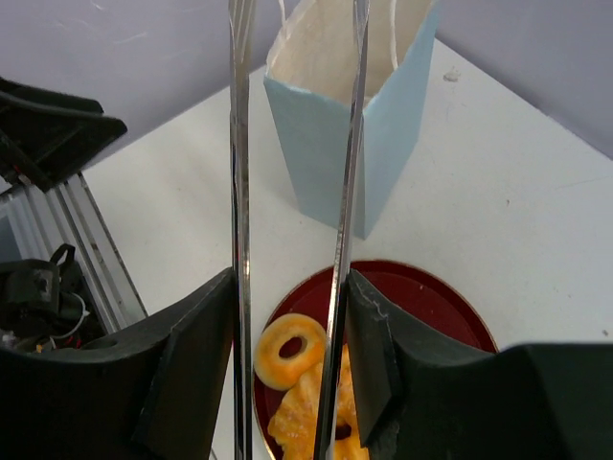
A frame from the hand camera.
Query: So how far away from us is the spot at x=399, y=319 in this picture? In inches, please. Return JSON.
Result: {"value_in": 3.7}
Query: So how far away from us is the spot at x=465, y=29 in this picture? In inches, please. Return JSON.
Result: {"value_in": 26.2}
Query: So how far away from us is the spot at x=129, y=278 in this picture? In inches, please. Return JSON.
Result: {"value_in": 23.1}
Query: So how far away from us is the spot at x=484, y=168 in this picture? In inches, please. Return JSON.
Result: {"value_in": 23.0}
Query: So how far away from us is the spot at x=585, y=80 in this picture? In inches, please. Return JSON.
Result: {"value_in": 20.9}
Query: So how far away from us is the spot at x=158, y=20 in this picture? In inches, please. Return JSON.
Result: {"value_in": 24.1}
